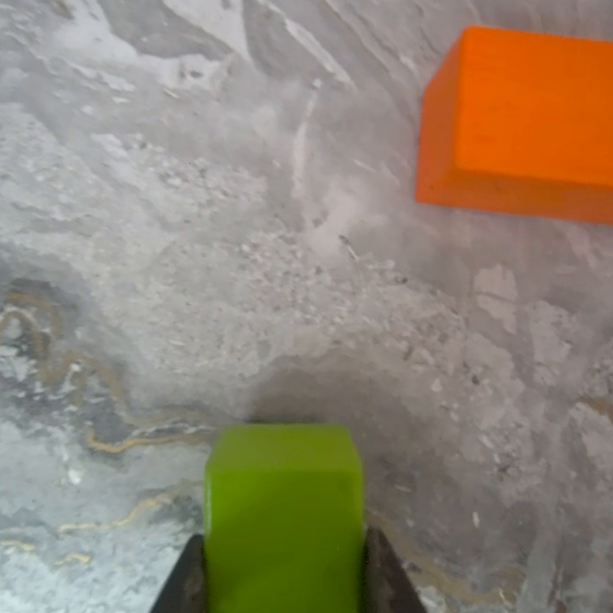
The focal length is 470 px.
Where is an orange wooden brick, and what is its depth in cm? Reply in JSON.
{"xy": [562, 129], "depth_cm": 9.9}
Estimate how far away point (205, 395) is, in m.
0.12
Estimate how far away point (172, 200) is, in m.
0.13
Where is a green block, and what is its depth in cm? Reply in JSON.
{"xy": [285, 475], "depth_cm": 8.4}
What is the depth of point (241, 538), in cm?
8.3
